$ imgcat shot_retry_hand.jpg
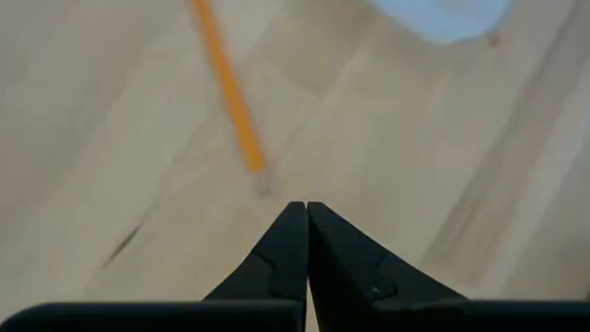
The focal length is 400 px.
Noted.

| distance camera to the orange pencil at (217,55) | 21cm |
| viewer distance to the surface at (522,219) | 23cm |
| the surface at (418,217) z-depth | 23cm |
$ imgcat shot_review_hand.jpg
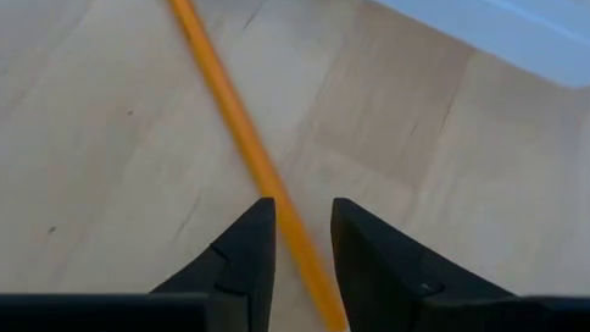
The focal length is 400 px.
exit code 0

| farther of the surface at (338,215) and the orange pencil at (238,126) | The orange pencil at (238,126) |
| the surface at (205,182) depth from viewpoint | 14cm |
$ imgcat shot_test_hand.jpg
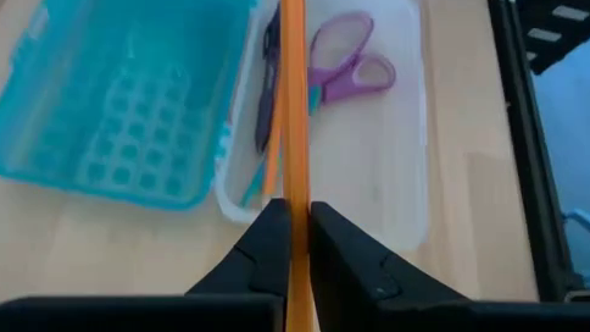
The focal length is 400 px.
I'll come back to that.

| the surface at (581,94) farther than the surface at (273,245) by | 158cm |
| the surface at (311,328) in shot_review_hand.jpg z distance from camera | 13cm |
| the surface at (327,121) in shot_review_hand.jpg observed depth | 15cm |
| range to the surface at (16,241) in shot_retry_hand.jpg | 19cm |
